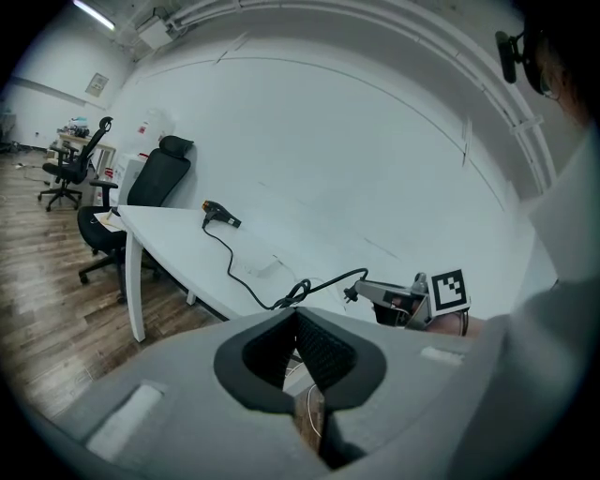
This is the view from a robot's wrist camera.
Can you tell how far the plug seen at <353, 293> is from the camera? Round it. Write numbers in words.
Twenty-six centimetres
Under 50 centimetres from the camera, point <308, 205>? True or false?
False
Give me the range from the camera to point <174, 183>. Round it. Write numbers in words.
Seventy-six centimetres
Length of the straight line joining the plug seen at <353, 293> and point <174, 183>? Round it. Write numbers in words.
One hundred twenty centimetres
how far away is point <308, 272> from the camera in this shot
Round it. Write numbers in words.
Seventy-four centimetres
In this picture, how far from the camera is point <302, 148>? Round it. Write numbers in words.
Seventy-nine centimetres
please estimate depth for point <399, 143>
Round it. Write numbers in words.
Seventy-three centimetres
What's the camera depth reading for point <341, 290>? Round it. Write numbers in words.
Eighty-six centimetres
